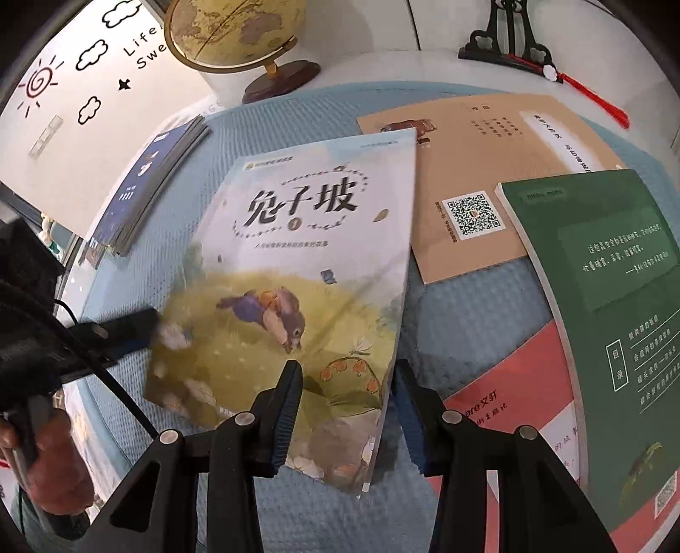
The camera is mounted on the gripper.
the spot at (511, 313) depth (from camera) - 11.4 cm
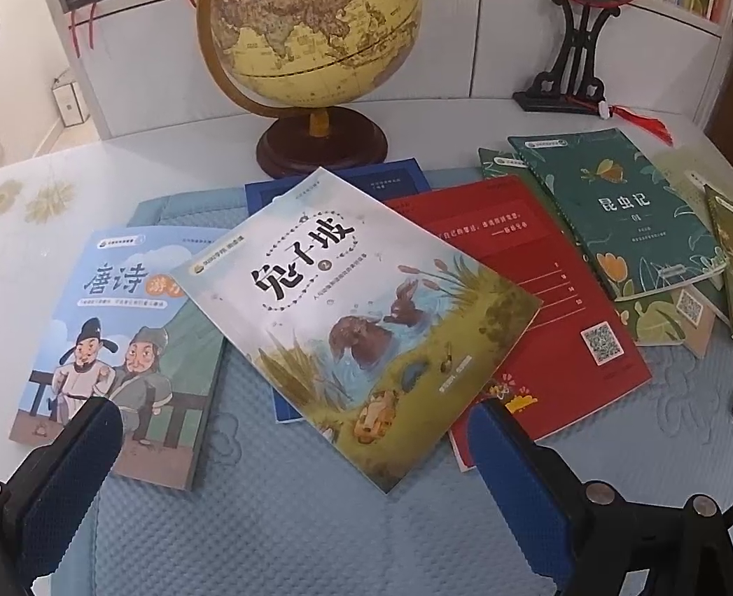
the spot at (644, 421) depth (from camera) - 26.1 cm
